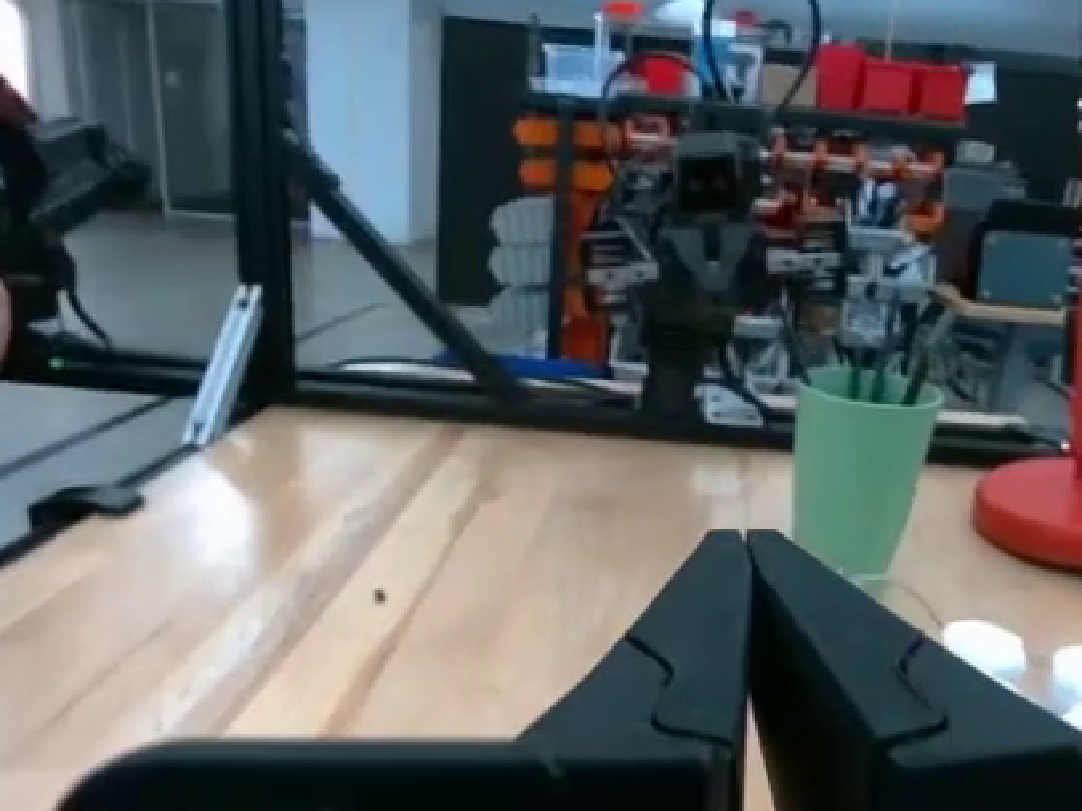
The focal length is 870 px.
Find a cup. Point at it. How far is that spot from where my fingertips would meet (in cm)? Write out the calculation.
Where the fingertips would meet: pixel (738, 566), depth ~ 10.9 cm
Cup: pixel (860, 440), depth ~ 49.3 cm
Ahead = object depth - fingertip depth = 49.3 - 10.9 = 38.4 cm
Right of the fingertips ~ 10.6 cm
Down from the fingertips ~ -0.7 cm
Total distance = sqrt(ahead**2 + right**2 + down**2) = sqrt(38.4**2 + 10.6**2 + (-0.7)**2) = 39.8 cm
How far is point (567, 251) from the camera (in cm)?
261.5
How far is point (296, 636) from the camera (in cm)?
43.9
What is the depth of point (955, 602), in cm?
52.7
